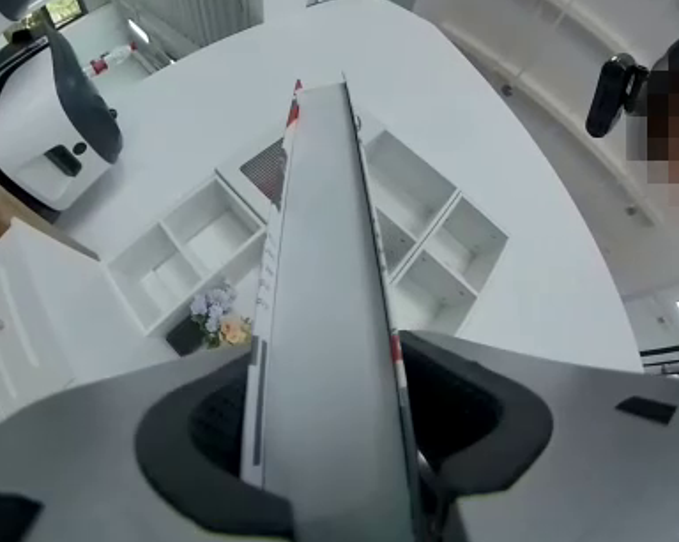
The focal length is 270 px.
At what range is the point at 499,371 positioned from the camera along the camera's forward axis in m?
0.075

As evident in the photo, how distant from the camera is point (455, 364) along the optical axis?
3.21 inches

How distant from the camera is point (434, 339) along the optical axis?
0.317 ft

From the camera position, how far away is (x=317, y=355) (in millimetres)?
95

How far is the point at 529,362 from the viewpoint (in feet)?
0.249

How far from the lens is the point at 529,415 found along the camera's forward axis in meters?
0.056

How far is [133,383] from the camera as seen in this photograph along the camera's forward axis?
67 millimetres
